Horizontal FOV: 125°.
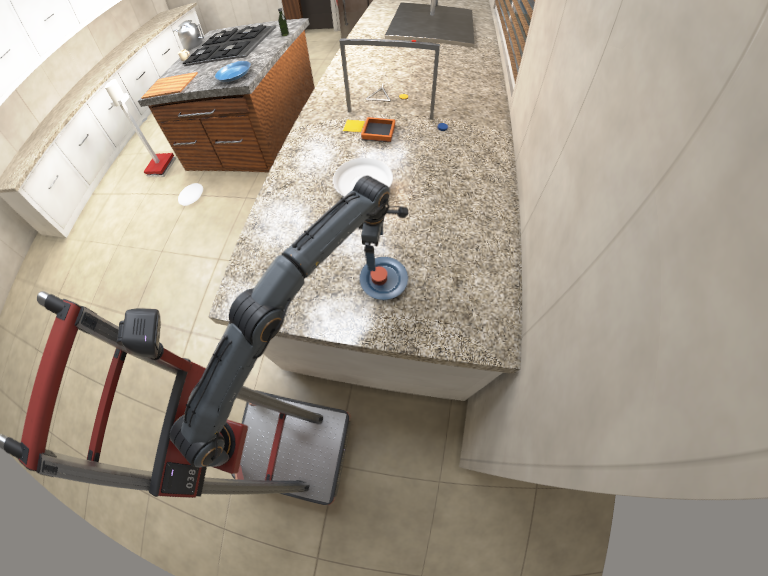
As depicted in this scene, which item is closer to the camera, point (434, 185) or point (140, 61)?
point (434, 185)

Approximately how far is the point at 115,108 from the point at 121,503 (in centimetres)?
402.9

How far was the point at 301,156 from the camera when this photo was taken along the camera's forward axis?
1.622m

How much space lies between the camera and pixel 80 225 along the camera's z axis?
8.970 ft

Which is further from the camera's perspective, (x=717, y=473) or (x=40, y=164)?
(x=40, y=164)

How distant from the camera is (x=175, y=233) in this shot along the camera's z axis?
259.9 centimetres

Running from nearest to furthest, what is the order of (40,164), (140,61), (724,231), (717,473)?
(717,473)
(724,231)
(40,164)
(140,61)

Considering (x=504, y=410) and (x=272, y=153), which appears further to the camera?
(x=272, y=153)

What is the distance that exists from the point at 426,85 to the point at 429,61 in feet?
1.129

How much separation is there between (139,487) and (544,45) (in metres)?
2.098

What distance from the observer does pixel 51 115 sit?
2363 millimetres

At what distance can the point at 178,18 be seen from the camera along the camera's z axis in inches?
130.09

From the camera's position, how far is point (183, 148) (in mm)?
2627

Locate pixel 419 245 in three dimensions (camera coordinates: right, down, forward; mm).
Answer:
(139, -167, 1374)

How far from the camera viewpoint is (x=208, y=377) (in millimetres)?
740

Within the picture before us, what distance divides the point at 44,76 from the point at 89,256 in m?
2.486

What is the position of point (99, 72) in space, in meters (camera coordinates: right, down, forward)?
(-3.382, -2.561, 2.653)

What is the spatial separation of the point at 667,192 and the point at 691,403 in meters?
0.339

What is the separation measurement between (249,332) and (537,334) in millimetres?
839

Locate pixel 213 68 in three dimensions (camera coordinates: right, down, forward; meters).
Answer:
(-1.340, -1.725, 2.172)

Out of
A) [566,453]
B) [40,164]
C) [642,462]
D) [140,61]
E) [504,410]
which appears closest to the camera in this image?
[642,462]

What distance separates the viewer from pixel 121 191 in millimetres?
2894

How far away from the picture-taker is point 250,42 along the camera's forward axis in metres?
2.310
